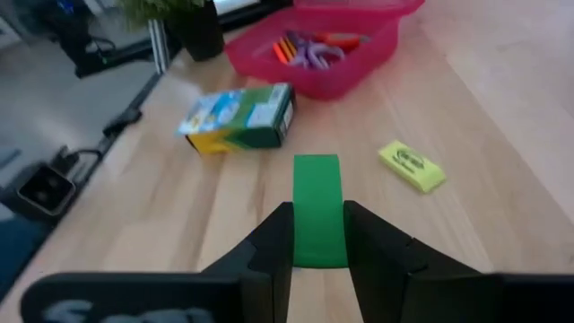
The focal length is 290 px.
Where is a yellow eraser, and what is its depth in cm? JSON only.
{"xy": [417, 170], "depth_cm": 20.6}
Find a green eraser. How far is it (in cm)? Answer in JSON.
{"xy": [317, 196], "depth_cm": 11.3}
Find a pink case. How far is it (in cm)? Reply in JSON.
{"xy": [363, 17], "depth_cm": 36.4}
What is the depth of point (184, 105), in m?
0.410
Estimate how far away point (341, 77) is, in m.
0.288
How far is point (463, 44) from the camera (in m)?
0.308
